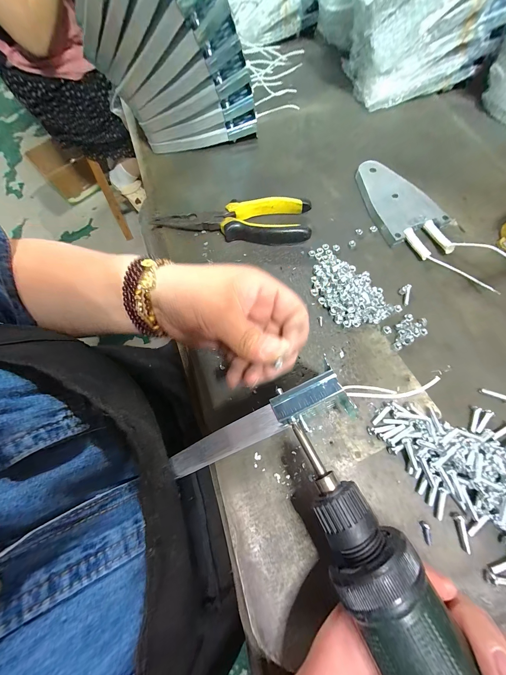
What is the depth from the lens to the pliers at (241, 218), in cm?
29.6
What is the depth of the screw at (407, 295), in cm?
25.8
